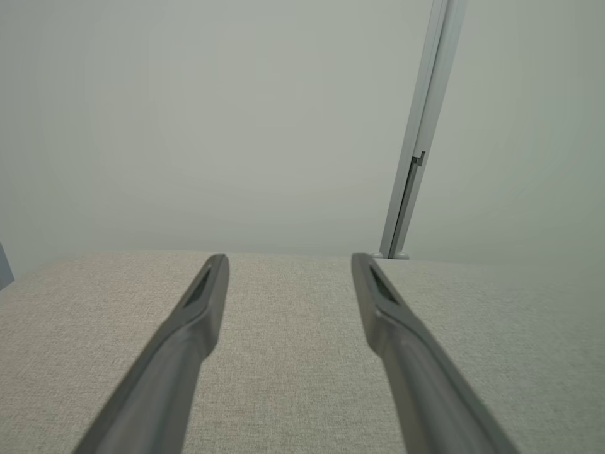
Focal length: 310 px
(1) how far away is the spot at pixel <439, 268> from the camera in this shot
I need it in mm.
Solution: approximately 476 mm
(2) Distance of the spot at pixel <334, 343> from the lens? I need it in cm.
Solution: approximately 29.4 cm
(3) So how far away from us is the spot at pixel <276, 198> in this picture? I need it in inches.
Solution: approximately 28.3 in
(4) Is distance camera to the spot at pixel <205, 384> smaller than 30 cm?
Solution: yep
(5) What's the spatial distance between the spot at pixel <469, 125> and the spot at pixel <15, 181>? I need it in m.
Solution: approximately 1.004 m
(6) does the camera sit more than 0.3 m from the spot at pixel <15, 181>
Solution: yep
